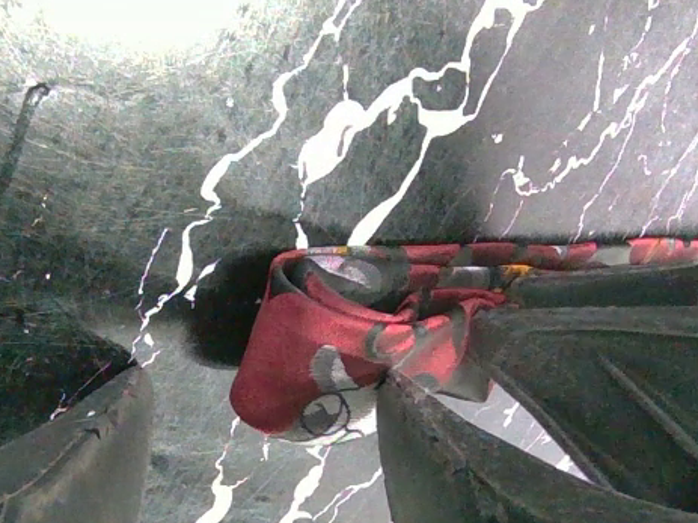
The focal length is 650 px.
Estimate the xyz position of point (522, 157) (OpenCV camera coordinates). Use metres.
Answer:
(0.049, -0.029, 0.196)

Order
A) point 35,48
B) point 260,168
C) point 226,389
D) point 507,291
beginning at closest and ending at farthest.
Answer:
1. point 35,48
2. point 260,168
3. point 226,389
4. point 507,291

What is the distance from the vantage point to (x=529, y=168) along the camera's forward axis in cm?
20.1

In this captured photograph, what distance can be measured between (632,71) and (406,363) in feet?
0.407

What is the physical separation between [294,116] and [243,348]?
0.058 meters

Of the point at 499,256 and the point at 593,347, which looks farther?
the point at 499,256

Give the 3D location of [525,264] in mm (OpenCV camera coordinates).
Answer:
(56, 1, 216)

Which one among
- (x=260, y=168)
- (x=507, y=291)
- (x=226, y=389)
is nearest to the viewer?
(x=260, y=168)

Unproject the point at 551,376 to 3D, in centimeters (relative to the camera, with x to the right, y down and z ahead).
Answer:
(5.1, 3.0, 17.2)

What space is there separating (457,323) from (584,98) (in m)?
0.083

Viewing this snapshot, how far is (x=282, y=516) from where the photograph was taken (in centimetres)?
20.1

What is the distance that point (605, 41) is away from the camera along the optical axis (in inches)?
7.76

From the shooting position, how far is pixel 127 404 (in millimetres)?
118

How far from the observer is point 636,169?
0.241m

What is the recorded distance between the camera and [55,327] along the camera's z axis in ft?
0.408

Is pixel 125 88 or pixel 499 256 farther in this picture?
pixel 499 256

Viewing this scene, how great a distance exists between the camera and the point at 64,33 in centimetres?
10.4

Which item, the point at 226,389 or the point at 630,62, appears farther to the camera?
the point at 630,62

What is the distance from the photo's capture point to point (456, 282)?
189 millimetres

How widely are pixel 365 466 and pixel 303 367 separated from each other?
9.3 cm

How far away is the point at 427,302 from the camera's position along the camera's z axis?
176 millimetres

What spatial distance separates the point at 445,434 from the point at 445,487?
0.038 ft

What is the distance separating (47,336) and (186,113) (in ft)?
0.171
